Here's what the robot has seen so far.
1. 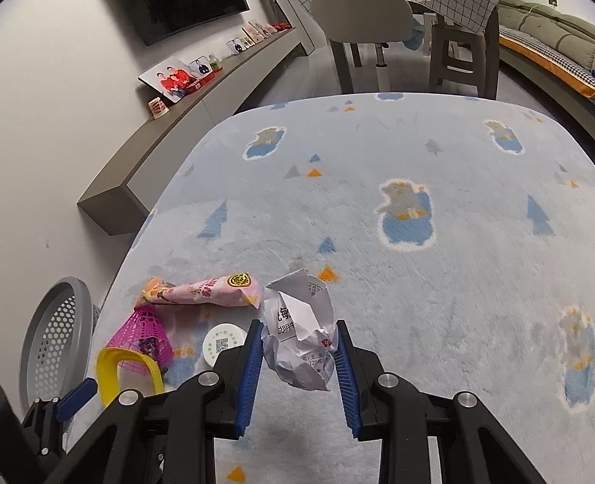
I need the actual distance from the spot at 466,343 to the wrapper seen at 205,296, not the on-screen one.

~7.9 inches.

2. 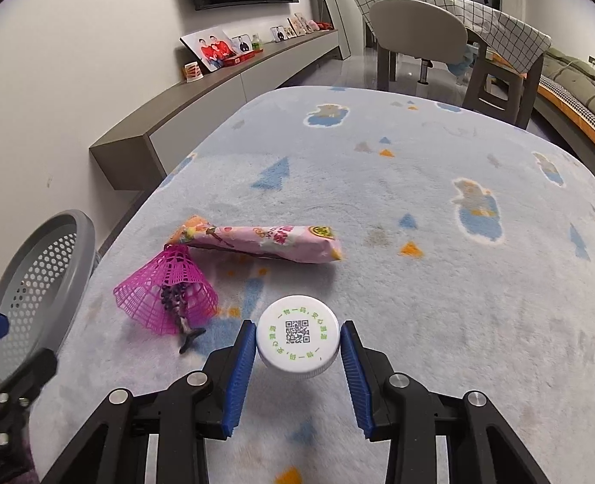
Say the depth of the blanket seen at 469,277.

~6.5 inches.

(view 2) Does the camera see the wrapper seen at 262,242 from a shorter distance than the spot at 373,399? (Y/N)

N.

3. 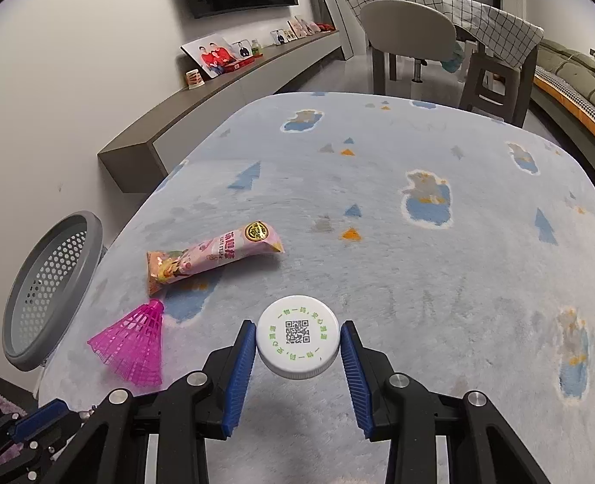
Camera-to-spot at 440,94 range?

~66.7 inches.

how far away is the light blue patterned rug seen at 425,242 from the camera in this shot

~8.3 inches.

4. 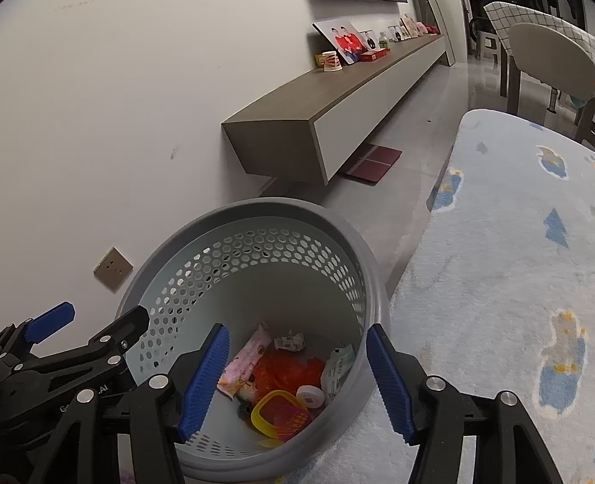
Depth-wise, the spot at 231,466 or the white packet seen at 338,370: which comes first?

The spot at 231,466.

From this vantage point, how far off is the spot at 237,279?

~13.6 inches.

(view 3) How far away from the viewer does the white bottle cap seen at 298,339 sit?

~4.4 inches.

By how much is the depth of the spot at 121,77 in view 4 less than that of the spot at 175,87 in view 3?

21.3 inches.

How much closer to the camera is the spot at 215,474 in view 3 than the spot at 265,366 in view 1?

2.5 inches.

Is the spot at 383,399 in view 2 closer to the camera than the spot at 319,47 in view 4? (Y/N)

Y.

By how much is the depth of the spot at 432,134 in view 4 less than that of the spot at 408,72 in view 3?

37.4 inches.

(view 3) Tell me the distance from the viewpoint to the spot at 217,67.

~40.5 inches.

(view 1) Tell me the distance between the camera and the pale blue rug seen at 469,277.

~7.0 inches.

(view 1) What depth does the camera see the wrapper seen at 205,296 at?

~7.8 inches.

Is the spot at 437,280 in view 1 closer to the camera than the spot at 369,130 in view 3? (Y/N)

Y.

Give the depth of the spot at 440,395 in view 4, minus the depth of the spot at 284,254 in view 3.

-6.4 inches.

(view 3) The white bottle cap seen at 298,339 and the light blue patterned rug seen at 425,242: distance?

~6.1 inches.

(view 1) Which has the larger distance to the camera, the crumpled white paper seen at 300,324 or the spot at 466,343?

The spot at 466,343.

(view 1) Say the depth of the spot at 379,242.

~8.6 inches.

